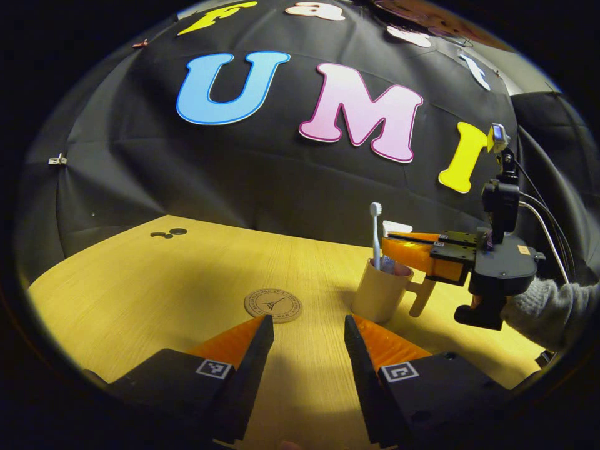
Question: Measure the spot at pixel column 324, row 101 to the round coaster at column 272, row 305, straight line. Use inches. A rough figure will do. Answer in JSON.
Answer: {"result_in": 22}

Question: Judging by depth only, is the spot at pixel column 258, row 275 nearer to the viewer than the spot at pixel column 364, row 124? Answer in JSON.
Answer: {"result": true}

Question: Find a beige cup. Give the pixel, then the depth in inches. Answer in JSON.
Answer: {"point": [379, 292], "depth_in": 10}

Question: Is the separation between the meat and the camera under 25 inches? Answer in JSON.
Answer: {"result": null}

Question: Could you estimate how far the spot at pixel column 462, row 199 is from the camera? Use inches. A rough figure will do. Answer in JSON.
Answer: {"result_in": 22}

